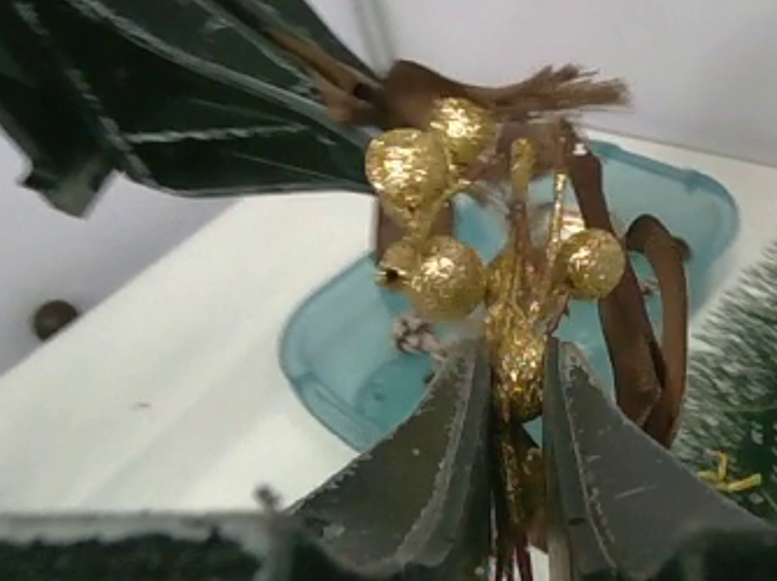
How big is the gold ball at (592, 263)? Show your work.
True size ~ 1.2 cm
Endpoints: (577, 232), (608, 294)
Size in pixels = sqrt((608 - 577)**2 + (294 - 232)**2) = 69 px
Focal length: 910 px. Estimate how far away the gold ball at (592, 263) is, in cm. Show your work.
Depth = focal length * true size / size in pixels = 910 * 1.2 / 69 = 15.8 cm
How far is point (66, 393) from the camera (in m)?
0.84
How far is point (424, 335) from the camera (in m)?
0.78
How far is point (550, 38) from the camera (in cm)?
102.5
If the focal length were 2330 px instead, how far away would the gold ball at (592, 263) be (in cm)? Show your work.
Depth = focal length * true size / size in pixels = 2330 * 1.2 / 69 = 40.5 cm
